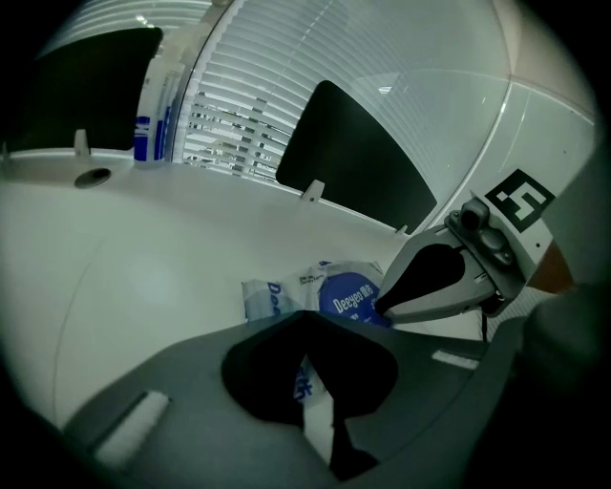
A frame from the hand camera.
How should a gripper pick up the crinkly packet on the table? Pinch it gently by an edge.
Out of the point at (307, 192) and the point at (197, 242), which one is the farther away? point at (307, 192)
Which is closer to the camera if you compare the spot at (350, 298) and the point at (203, 197)? spot at (350, 298)
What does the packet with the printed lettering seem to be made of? It seems to be made of thin, flexible plastic.
Tell me which of the point at (244, 233) and the point at (395, 274) sits nearer to the lens. point at (395, 274)
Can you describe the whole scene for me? A wide, round fisheye view shows a white tabletop with a crinkled blue and white packet near the grippers. Dark panels stand along the back edge of the table, with window blinds behind them. A second gripper with a black and white square marker reaches in from the right.
